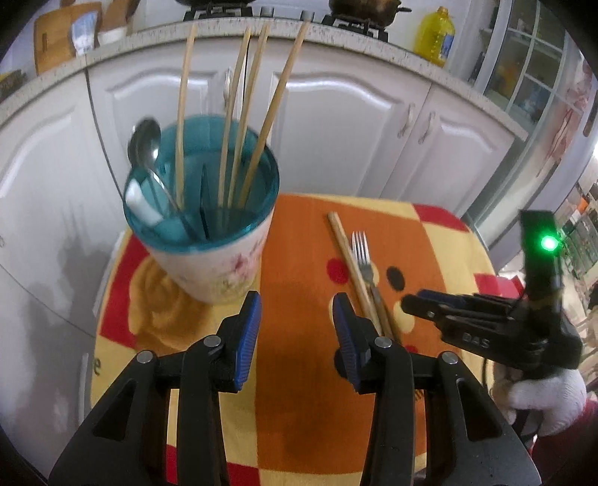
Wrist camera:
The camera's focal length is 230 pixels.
### closest to cam between pixel (403, 160) and pixel (284, 218)?
Looks like pixel (284, 218).

### What's the camera depth reading for pixel (409, 264)?
I'd estimate 29.3 cm.

### From the camera's point of view, how much farther is pixel (347, 73) than pixel (287, 214)?
Around 9.1 cm deeper.

### Camera distance of pixel (339, 280)?
Maybe 26.2 cm.

### In the actual world, pixel (224, 407) is how far from pixel (284, 218)?
I'd say 23.8 cm.

### Let me know the depth of pixel (224, 407).
Roughly 16.1 cm from the viewpoint.

